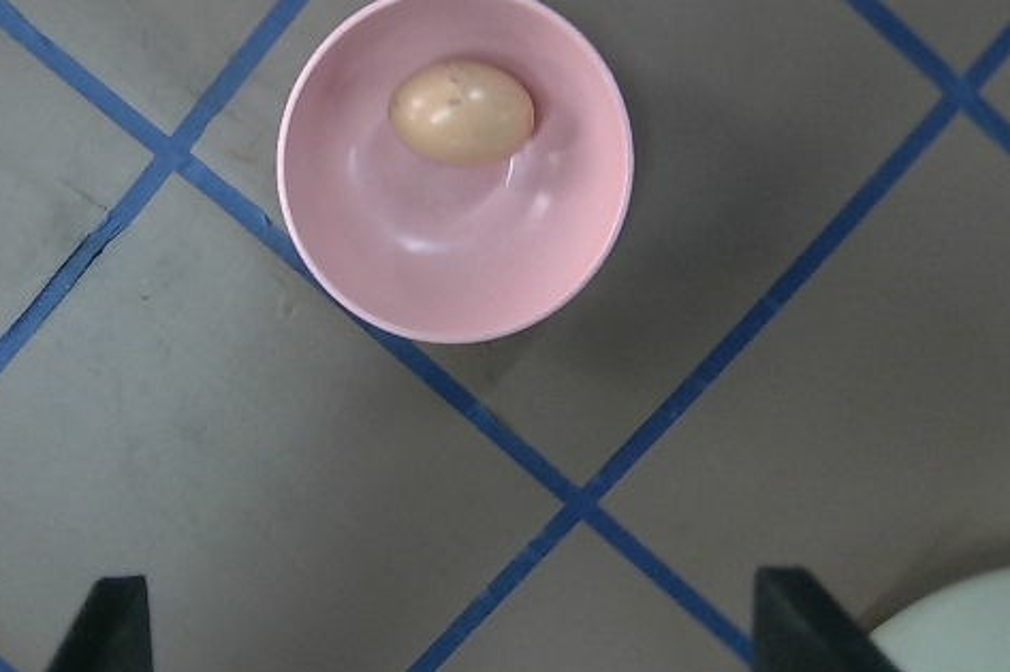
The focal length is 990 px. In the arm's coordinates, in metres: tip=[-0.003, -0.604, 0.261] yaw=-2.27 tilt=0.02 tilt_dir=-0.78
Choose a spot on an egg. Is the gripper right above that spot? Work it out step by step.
Egg: pixel (462, 112)
Going straight down, the gripper lands at: (397, 336)
Error right in the image ≈ 0.025 m
Error up in the image ≈ 0.087 m
Image right, in the arm's axes = (cos(yaw), sin(yaw)) = (cos(-2.27), sin(-2.27)) = (-0.644, -0.765)
Image up, in the arm's axes = (-sin(yaw), cos(yaw)) = (0.765, -0.644)
Move = error right * image right + error up * image up = 0.025 * (-0.644, -0.765) + 0.087 * (0.765, -0.644) = (0.050, -0.075) m
Target = tip + move = (-0.003, -0.604) + (0.050, -0.075) = (0.047, -0.679) m
Distance to move = sqrt(0.050^2 + (-0.075)^2) = 0.090 m
Lined up (within 0.02 m)? 0.090 >= 0.02, so no
